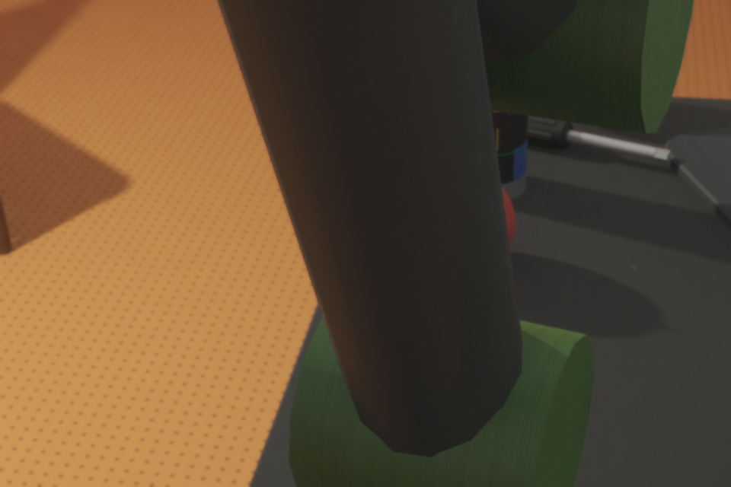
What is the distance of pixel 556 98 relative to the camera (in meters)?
0.446

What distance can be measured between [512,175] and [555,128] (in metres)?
0.079

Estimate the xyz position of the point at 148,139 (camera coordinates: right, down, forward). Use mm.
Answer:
(-453, -217, 2680)

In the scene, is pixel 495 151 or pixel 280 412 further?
pixel 280 412

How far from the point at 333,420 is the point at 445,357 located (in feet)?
0.269

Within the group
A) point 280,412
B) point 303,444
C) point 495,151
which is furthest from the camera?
point 280,412

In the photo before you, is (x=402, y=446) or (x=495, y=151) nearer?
(x=495, y=151)

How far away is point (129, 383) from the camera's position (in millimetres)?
1982

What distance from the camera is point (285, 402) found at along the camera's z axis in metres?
0.731

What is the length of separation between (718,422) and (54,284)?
5.552 ft

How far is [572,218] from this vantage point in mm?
890

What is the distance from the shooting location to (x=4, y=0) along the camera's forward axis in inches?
133.91

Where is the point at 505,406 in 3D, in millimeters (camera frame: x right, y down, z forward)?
(54, 63, 492)

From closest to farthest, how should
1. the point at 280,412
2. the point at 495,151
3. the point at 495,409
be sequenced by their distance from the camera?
the point at 495,151 < the point at 495,409 < the point at 280,412

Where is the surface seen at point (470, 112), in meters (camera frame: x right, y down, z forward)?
(0.031, -0.039, 0.381)

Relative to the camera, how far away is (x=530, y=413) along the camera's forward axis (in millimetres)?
488

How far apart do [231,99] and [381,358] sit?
7.955 ft

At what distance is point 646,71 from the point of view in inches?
16.93

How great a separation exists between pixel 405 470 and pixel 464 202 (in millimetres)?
149

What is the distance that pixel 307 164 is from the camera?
0.378m

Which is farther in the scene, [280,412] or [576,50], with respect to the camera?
[280,412]

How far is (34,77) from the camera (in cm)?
296.9

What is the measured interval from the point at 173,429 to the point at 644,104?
5.011 feet
